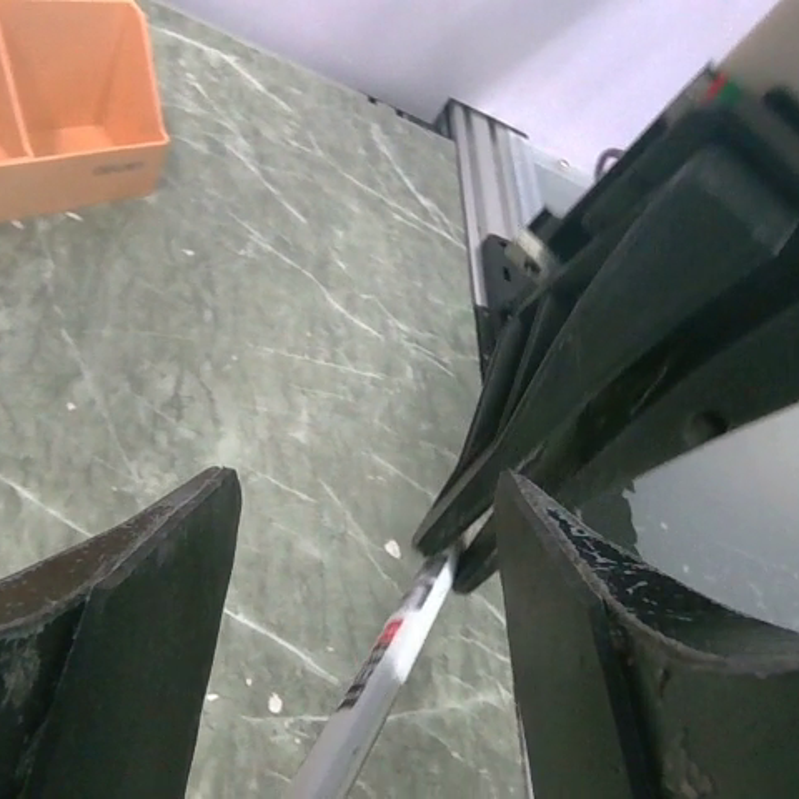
1. The orange organiser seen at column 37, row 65 is on the left or the right of the end effector?
left
2. if the hand moves 68 cm straight ahead, does it still fall short of the orange organiser
no
